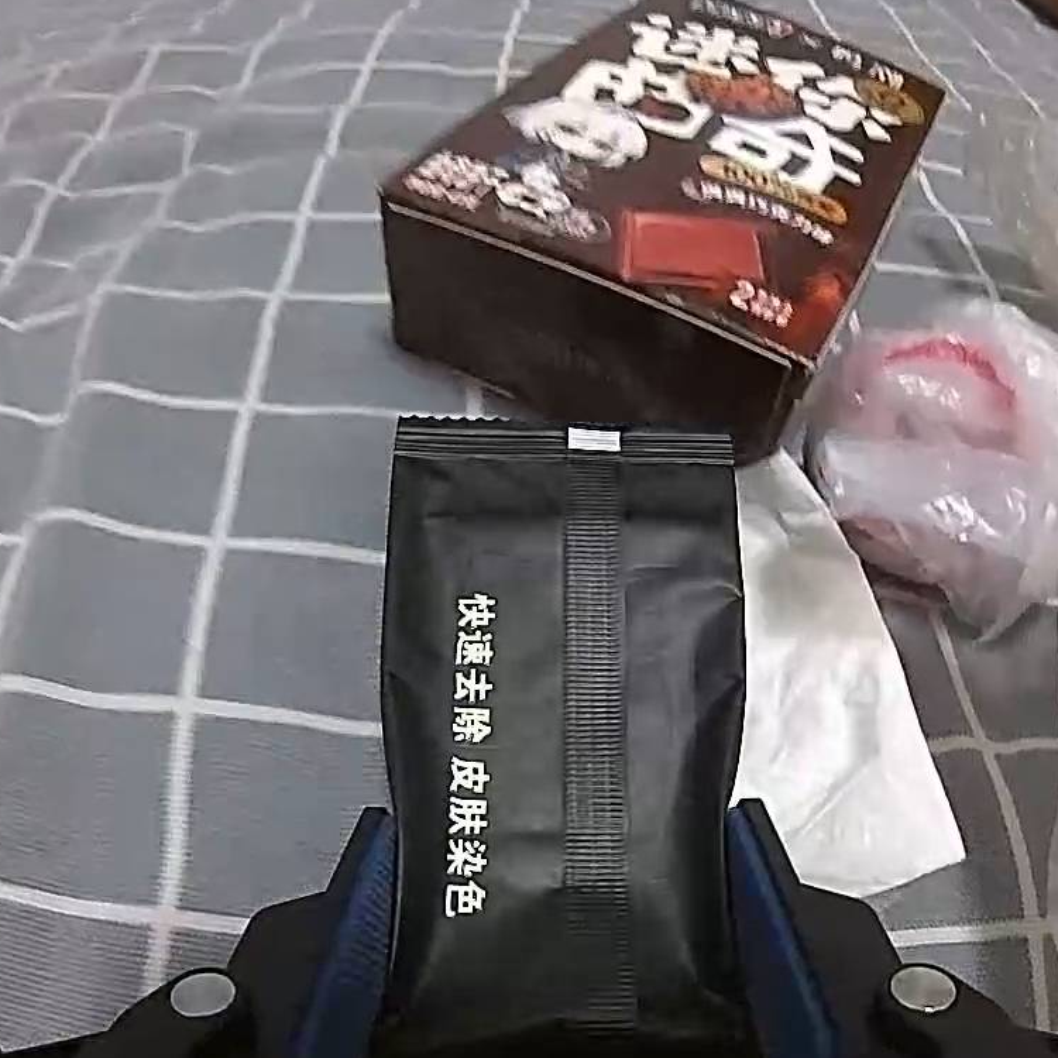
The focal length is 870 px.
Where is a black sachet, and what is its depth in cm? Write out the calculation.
Pixel: (566, 745)
Endpoints: (386, 772), (733, 780)
Span in the image = √((733 - 386)² + (780 - 772)²) = 347 px
True span ≈ 5.1 cm
Distance from the camera = focal length × true span / span in the image = 870 × 5.1 / 347 = 12.8 cm
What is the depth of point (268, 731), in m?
0.139
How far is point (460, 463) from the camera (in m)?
0.145
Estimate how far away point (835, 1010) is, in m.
0.074
